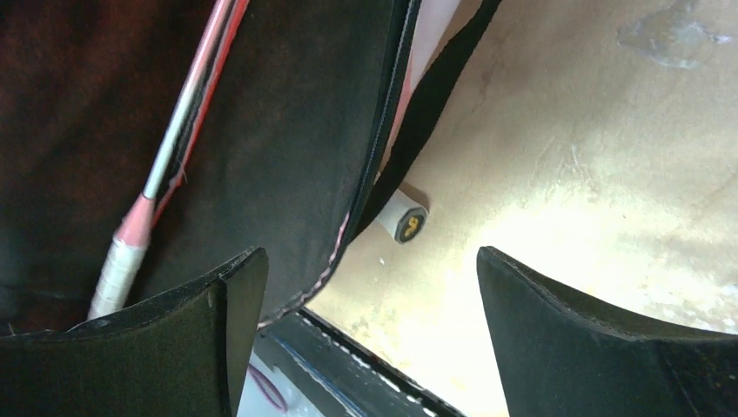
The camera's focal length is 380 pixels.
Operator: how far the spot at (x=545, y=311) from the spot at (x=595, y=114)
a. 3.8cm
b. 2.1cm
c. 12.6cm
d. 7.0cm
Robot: c
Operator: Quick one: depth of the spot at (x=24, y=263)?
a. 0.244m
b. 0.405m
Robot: a
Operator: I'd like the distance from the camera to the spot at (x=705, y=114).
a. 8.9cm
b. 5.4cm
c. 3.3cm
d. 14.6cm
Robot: d
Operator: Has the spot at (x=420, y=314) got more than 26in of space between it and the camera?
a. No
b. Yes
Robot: a
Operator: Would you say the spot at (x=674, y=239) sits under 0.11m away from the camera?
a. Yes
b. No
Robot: b
